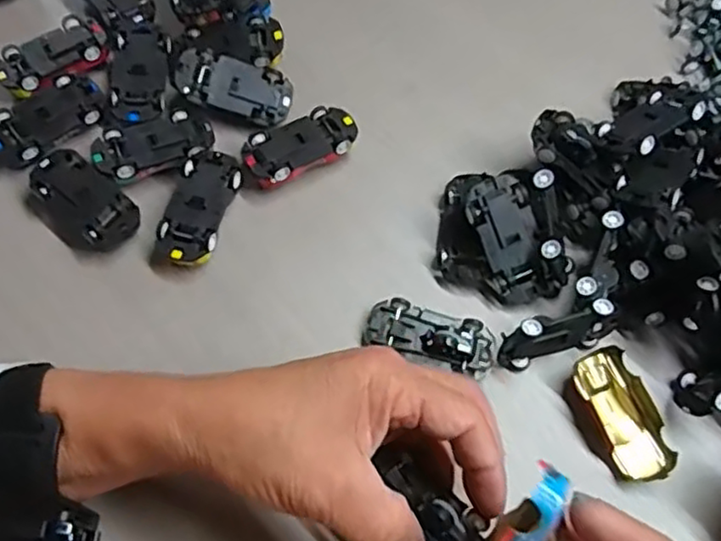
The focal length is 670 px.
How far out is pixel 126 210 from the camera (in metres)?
0.345

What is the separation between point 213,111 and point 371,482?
0.757 ft

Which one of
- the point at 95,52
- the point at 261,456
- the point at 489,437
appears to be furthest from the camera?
the point at 95,52

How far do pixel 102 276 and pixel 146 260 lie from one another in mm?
25

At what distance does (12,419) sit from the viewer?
24.8cm

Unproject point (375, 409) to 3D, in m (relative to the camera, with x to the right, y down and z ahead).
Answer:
(0.006, 0.052, 0.249)

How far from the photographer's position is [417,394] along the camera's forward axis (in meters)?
0.252

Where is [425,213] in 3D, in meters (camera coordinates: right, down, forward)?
(0.036, -0.031, 0.374)

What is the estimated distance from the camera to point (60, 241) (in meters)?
0.356

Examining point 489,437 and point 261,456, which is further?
point 489,437

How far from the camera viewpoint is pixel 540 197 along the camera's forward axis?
0.352m

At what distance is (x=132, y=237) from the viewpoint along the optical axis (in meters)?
0.351

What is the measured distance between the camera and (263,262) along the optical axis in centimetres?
35.4

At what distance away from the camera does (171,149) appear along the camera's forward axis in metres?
0.361

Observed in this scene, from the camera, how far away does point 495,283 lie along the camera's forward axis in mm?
350

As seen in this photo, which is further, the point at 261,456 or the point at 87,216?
the point at 87,216

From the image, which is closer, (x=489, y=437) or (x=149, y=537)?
(x=489, y=437)

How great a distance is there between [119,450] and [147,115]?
20.3 centimetres

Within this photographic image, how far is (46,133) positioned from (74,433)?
18.7 cm

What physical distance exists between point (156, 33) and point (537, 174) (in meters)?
0.232

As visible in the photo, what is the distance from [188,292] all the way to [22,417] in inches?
4.55

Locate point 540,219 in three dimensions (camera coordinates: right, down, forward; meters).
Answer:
(0.092, -0.026, 0.350)

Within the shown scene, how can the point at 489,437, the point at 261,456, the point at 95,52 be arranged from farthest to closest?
the point at 95,52
the point at 489,437
the point at 261,456
